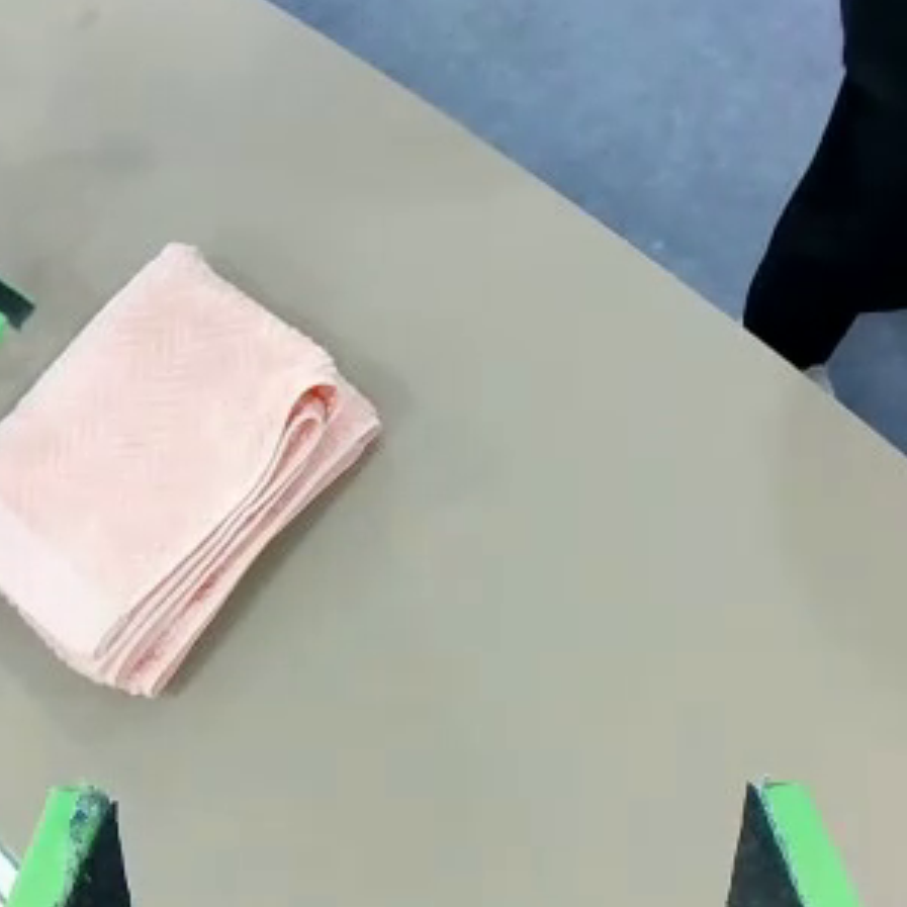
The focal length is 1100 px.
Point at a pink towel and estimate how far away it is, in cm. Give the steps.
Position in the image: (192, 423)
Edges: (27, 616), (277, 323)
Size in pixels = √((277 - 27)² + (616 - 323)²) = 385 px
Real size ≈ 24.6 cm
Distance from the camera = focal length · real size / size in pixels = 1100 · 24.6 / 385 = 70.3 cm
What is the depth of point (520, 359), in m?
0.737
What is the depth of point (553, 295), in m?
0.746
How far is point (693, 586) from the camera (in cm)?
68.4
